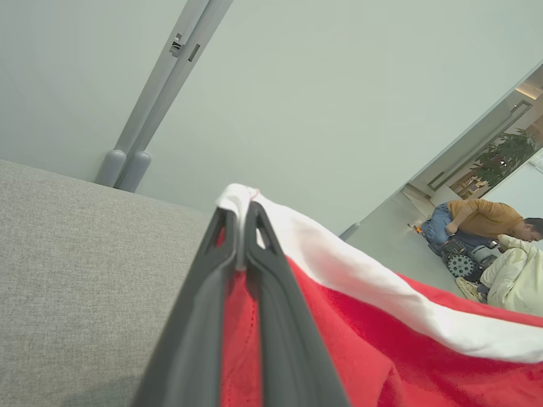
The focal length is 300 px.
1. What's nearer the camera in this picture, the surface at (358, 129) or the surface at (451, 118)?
the surface at (358, 129)
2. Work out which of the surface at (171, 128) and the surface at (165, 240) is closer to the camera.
the surface at (165, 240)
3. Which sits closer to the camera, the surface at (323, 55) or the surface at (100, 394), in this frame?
the surface at (100, 394)
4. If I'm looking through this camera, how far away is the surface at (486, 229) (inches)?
about 101 inches
